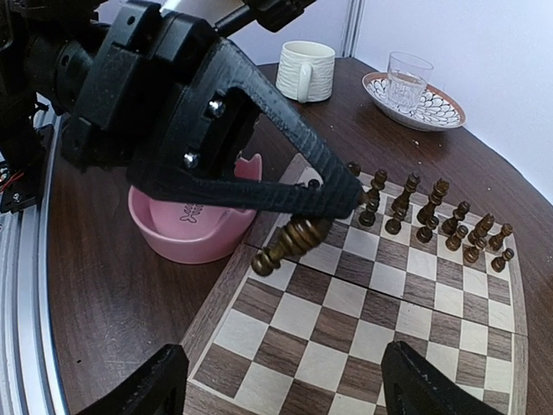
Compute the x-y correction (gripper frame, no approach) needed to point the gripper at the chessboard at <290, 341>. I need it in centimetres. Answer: Right by 0.5 cm; down by 7.8 cm.
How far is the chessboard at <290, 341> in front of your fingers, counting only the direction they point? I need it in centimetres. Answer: 7.5 cm.
